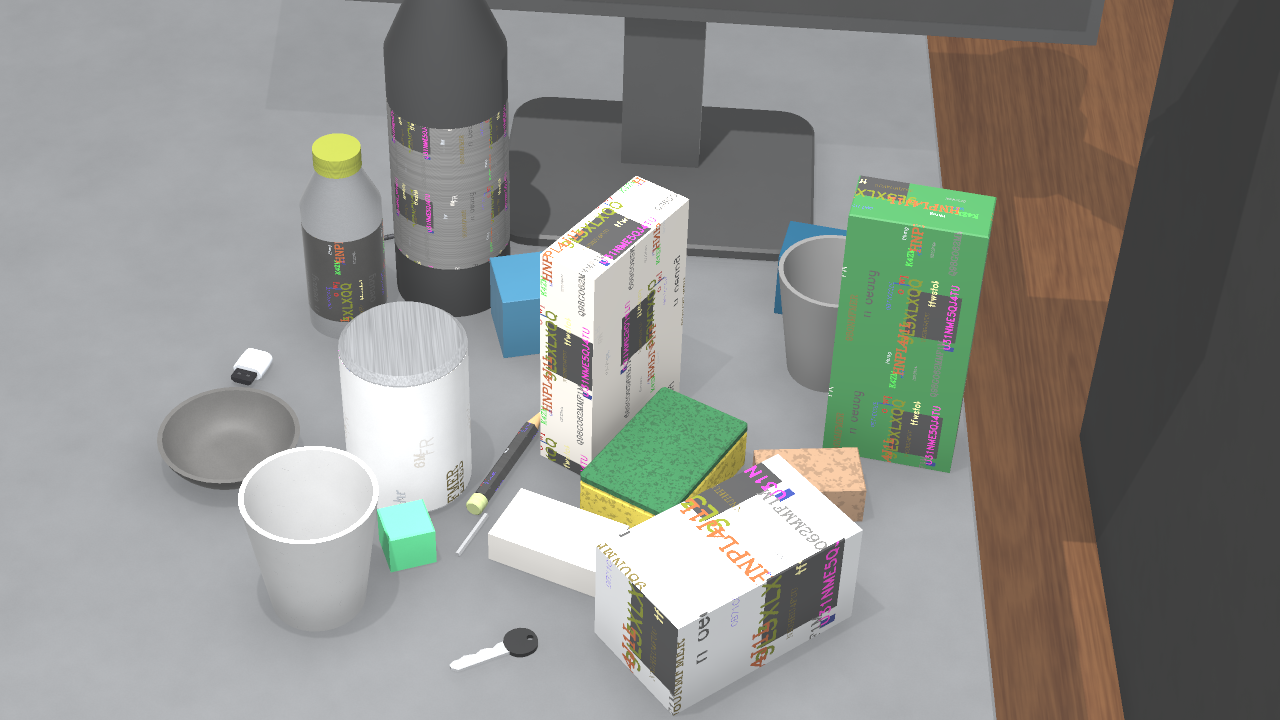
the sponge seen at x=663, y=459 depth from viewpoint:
1.29 m.
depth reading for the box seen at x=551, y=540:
1.25 m.
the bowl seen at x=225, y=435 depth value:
1.34 m.
